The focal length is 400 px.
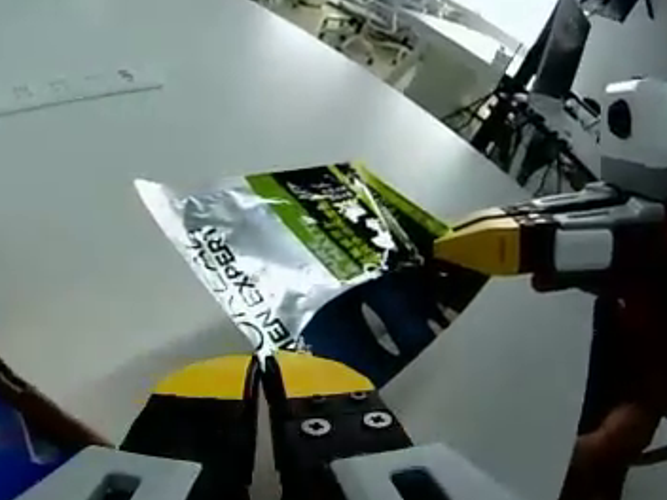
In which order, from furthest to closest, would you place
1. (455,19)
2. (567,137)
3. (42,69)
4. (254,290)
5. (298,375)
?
(455,19)
(567,137)
(42,69)
(254,290)
(298,375)

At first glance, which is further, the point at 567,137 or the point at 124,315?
the point at 567,137

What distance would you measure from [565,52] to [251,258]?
841 mm

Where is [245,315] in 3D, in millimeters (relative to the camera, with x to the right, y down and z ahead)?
(-32, 25, 145)

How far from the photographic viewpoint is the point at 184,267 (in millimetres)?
256

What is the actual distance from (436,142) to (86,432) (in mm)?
597

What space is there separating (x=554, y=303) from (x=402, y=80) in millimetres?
2369

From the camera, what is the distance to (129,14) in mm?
490

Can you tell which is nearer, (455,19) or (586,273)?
(586,273)

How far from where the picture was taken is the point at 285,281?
16.0cm

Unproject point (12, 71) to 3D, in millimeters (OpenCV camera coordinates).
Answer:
(-337, -178, 290)

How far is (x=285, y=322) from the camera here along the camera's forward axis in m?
0.148

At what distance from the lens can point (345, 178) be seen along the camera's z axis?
0.230 m

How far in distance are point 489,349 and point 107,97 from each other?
1.440 feet

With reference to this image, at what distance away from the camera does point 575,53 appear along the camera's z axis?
0.719 m

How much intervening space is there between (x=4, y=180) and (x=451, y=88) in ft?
7.355

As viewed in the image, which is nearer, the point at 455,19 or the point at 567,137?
the point at 567,137

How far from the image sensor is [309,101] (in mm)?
510

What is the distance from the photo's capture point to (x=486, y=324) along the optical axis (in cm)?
35.4

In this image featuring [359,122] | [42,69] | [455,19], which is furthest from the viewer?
[455,19]

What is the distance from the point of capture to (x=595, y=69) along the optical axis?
3.449m

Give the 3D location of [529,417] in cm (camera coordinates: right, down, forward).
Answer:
(17.3, 15.1, 29.7)

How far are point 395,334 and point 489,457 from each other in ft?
0.586
